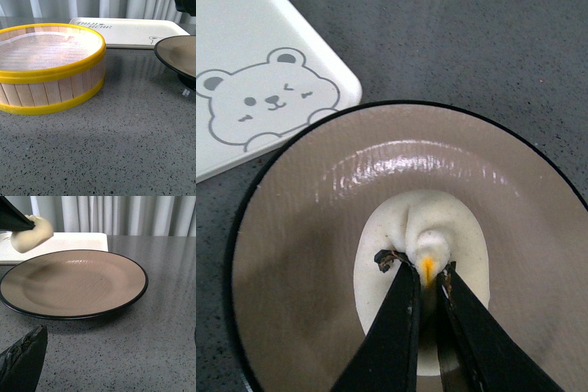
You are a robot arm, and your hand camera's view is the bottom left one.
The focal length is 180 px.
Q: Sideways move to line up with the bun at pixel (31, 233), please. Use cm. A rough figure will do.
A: 11 cm left, approximately.
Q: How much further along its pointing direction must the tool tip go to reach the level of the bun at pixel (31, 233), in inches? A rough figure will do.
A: The bun at pixel (31, 233): 7 in.
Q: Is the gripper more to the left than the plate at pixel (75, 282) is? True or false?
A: False.
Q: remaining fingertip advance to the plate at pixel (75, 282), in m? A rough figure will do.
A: I'd say 0.21 m.
